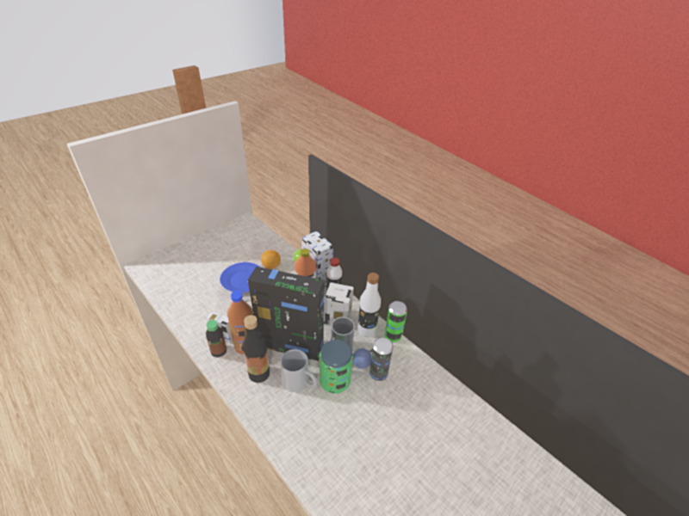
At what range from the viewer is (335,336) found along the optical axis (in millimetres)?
1173

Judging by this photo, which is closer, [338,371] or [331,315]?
[338,371]

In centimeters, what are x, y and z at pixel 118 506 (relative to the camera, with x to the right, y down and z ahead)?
(-88.5, 97.3, 163.7)

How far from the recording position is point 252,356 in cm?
107.3

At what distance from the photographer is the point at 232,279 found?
4.761ft

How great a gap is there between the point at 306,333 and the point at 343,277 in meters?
0.949

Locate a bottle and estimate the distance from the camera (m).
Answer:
(215, 339), 1.158 m

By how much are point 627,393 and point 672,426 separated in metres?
0.121

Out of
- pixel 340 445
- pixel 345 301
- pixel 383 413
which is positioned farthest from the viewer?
pixel 345 301

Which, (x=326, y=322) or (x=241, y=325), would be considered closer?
(x=241, y=325)

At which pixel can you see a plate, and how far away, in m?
(237, 276), 1.462 m

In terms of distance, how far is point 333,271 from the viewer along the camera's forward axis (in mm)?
1334

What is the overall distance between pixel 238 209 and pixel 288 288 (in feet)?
2.571

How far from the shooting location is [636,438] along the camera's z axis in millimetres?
1223

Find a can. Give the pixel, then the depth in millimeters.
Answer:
(381, 359), 1101 millimeters

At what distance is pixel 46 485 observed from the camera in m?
1.683

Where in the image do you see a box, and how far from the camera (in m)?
[338, 303], 1.239 m

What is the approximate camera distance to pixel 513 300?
1344mm

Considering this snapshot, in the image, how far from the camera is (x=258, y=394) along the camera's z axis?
3.703ft

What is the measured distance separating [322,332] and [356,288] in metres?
0.853

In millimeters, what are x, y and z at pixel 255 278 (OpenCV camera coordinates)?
(-227, 52, 1065)
